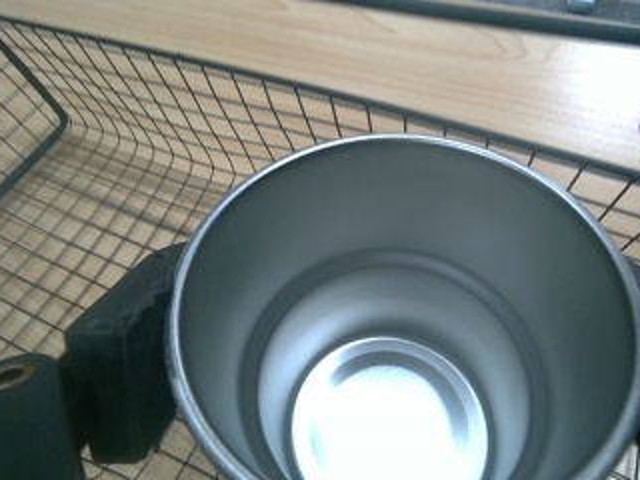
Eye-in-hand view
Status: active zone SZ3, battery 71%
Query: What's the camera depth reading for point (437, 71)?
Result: Point (437, 71) sits about 255 millimeters away.
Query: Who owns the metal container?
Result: I can't tell from the photo who owns it.
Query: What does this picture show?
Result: It shows a view down into an empty, shiny metal cup above a dark wire mesh basket, with a black gripper finger at its side.
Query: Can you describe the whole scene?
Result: A round silver metal cup fills much of the view, seen from above with its bright bottom visible. Dark gripper parts are beside it, and a black wire mesh basket is around and beneath it. A light surface with a wood grain can be seen behind and through the mesh.
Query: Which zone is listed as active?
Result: The active zone is SZ3.
